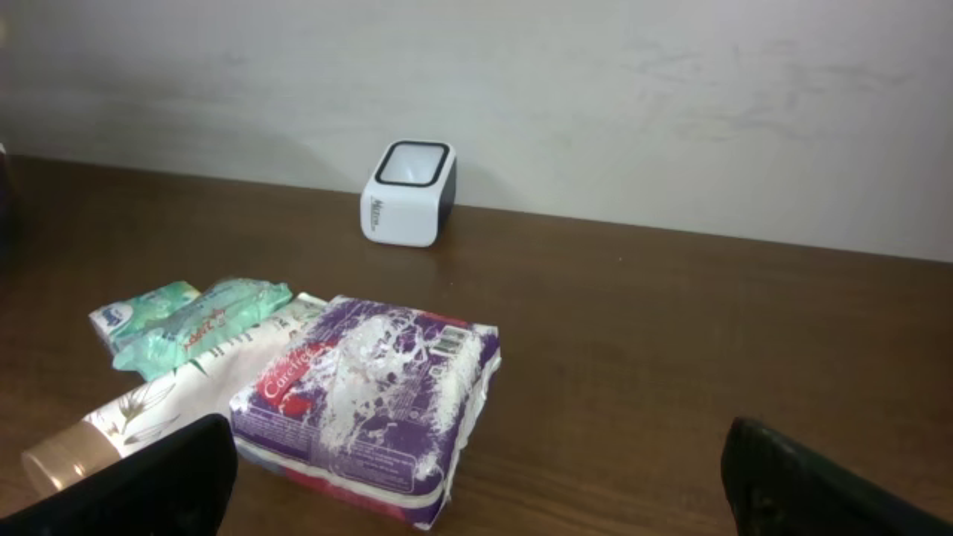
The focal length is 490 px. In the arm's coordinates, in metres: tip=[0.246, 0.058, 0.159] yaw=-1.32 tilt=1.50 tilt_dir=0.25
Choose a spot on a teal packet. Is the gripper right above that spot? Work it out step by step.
Teal packet: at (236, 304)
Where the gripper would land: below the picture
Error right in the picture: about -0.179 m
Error up in the picture: about 0.237 m
Picture right, in the arm's axes = (cos(yaw), sin(yaw)) = (cos(-1.32), sin(-1.32)) = (0.248, -0.969)
Picture up, in the arm's axes = (-sin(yaw), cos(yaw)) = (0.969, 0.248)
Move = error right * picture right + error up * picture up = -0.179 * (0.248, -0.969) + 0.237 * (0.969, 0.248) = (0.185, 0.232) m
Goal = tip + move = (0.246, 0.058) + (0.185, 0.232) = (0.431, 0.290) m
Length of the move = sqrt(0.185^2 + 0.232^2) = 0.297 m
Lined up (within 0.02 m)? 0.297 >= 0.02, so no
